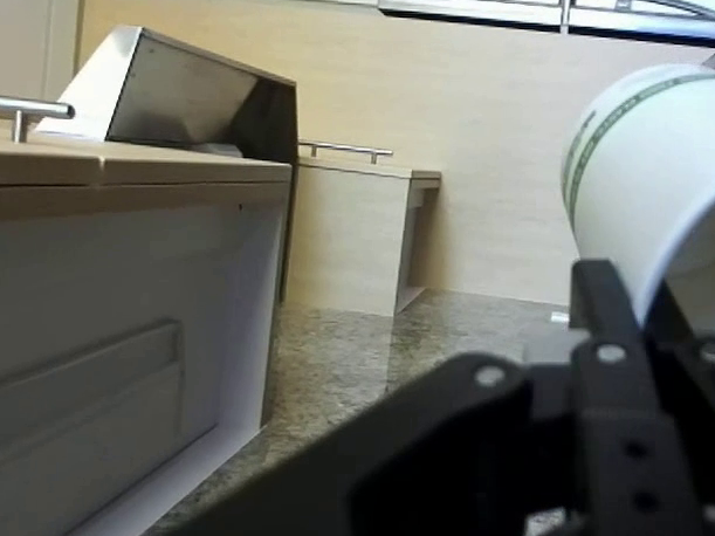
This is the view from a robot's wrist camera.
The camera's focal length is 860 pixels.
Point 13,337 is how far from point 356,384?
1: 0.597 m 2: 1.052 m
1
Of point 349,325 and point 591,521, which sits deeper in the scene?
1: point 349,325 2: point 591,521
1
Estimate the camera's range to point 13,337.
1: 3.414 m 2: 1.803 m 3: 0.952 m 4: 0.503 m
4
